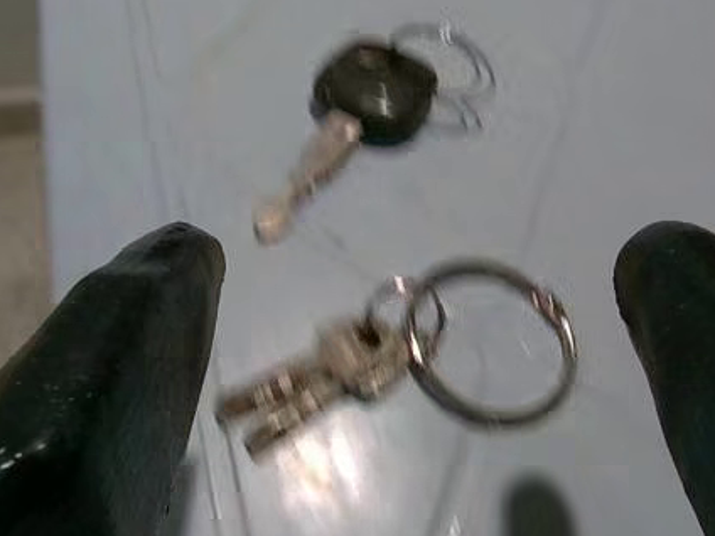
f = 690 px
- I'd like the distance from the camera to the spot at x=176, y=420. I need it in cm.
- 8.4 centimeters
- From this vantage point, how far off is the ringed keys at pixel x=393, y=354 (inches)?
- 6.3 inches
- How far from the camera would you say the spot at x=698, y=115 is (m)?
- 0.230 meters
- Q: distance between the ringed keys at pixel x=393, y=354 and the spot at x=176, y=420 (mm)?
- 82 millimeters
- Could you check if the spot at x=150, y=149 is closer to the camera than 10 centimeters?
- No
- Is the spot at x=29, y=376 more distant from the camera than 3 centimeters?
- Yes
